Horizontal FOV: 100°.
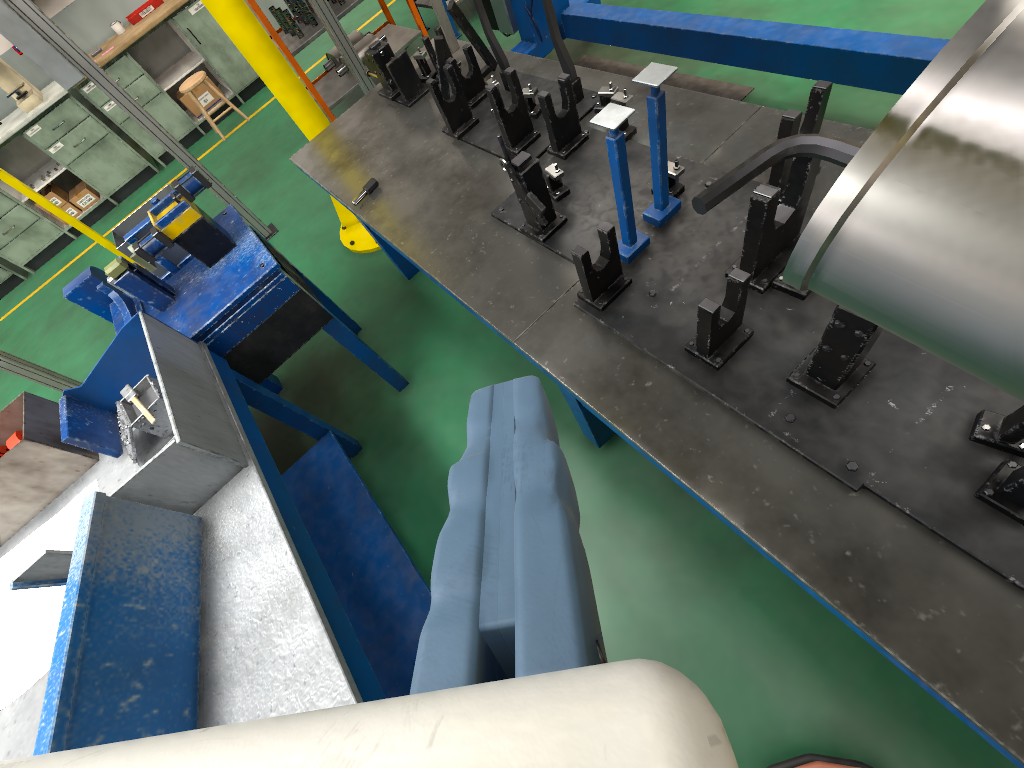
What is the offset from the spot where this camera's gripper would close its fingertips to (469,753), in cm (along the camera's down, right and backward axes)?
(2.9, -0.4, 9.2)

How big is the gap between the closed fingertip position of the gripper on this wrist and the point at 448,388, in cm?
180.6

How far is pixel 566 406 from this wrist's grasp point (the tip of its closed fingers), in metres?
1.566

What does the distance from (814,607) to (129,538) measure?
160.2cm

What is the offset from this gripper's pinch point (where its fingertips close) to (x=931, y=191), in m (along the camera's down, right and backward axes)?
(-0.075, 0.146, -0.014)

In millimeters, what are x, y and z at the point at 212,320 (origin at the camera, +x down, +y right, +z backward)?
(-195, -919, -1330)

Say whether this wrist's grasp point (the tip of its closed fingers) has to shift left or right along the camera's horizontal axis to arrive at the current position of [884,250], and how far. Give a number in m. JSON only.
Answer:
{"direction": "right", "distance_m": 0.141}

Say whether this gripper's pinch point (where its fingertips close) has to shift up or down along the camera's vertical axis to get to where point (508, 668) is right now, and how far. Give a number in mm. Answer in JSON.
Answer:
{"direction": "down", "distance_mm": 39}

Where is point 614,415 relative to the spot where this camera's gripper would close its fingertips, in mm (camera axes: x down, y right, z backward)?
(50, 190, -667)

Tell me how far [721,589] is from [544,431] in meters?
1.415

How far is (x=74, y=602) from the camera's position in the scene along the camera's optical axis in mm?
690

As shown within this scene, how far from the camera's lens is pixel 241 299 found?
4.422ft

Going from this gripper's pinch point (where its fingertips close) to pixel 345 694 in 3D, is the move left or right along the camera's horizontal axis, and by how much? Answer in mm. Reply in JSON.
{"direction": "left", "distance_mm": 270}

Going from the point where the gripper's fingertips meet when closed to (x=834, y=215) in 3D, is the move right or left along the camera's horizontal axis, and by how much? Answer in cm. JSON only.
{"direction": "right", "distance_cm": 12.6}

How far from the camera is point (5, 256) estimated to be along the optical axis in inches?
162.24

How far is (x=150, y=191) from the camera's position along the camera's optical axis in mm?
4310

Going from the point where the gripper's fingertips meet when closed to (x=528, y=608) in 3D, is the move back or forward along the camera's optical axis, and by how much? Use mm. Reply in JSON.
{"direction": "back", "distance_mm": 70}

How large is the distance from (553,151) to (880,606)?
1173 millimetres

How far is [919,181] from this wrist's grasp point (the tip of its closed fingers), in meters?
0.164

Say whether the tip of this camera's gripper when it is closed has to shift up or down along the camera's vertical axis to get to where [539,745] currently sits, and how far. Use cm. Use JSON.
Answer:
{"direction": "down", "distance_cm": 2.8}
